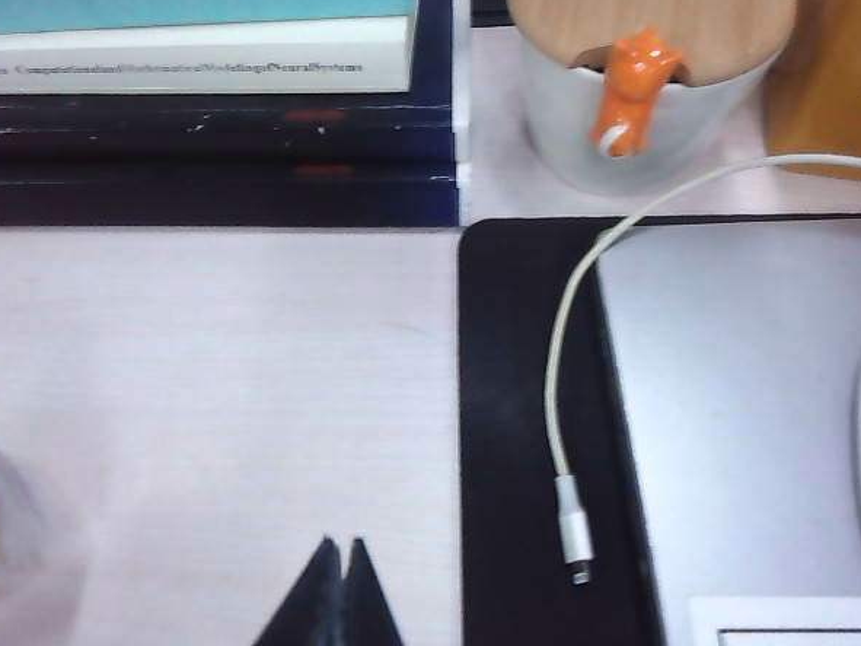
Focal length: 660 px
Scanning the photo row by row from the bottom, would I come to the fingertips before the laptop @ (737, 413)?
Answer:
Yes
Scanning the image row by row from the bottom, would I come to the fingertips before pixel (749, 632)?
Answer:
No
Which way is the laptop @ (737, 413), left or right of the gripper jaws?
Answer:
Right
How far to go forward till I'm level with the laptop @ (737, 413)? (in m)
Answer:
Roughly 0.105 m
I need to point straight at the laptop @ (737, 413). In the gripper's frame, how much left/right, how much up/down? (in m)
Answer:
0.114 m right; 0.065 m down
